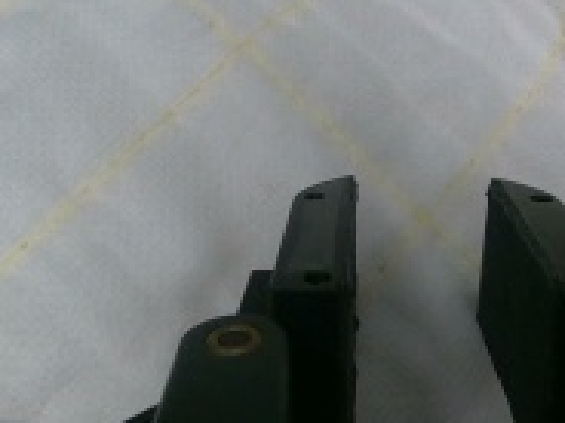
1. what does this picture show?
a blurry close-up of a gripper's two dark fingers held open over a whitish, fabric-like surface with crossing yellowish lines.
2. Could you work out the distance between point (370, 65) and the cloth at pixel (13, 102)?
72 mm.
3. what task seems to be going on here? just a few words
unclear, gripper is open and holding nothing
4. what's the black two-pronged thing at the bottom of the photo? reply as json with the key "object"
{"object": "robot gripper"}
